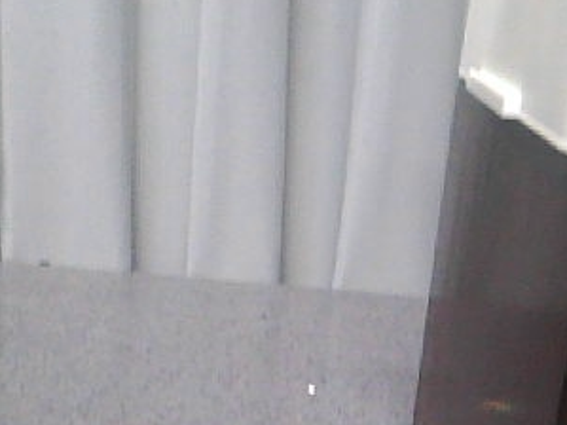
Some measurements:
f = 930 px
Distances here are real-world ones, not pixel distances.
| Euclidean distance the point at (118,110) to the point at (423,137) | 25.1 centimeters |
| range the point at (192,374) to the point at (86,44) | 29.8 centimeters |
| the point at (192,374) camera distance | 60.7 centimeters |
| measured depth of the point at (118,110) | 77.6 centimeters |
| sensor-to-point at (423,137) distance | 76.6 centimeters |
| estimated depth of the point at (86,44) | 75.8 centimeters |
